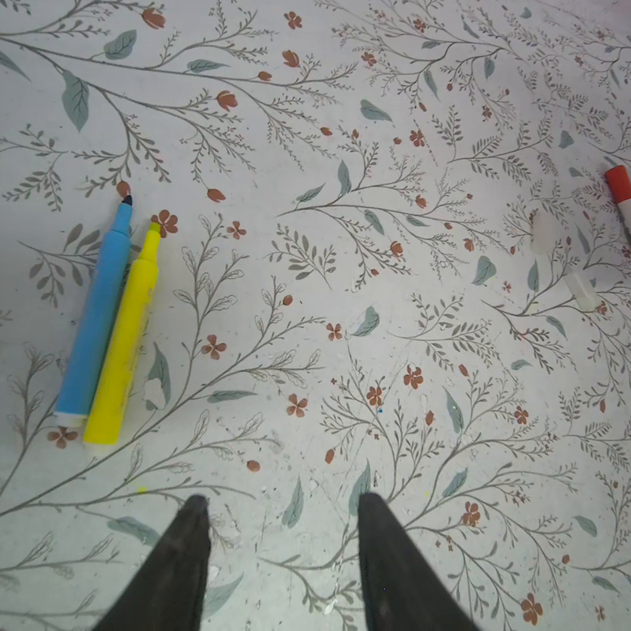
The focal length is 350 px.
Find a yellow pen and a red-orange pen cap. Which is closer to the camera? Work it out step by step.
Yellow pen: at (143, 275), depth ≈ 19.9 cm
Red-orange pen cap: at (618, 180), depth ≈ 40.4 cm
Depths: 19.9 < 40.4
Closer: yellow pen
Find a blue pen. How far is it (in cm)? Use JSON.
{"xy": [72, 410], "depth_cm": 17.3}
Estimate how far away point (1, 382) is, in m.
0.18
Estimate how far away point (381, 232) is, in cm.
28.1
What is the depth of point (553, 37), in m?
0.45
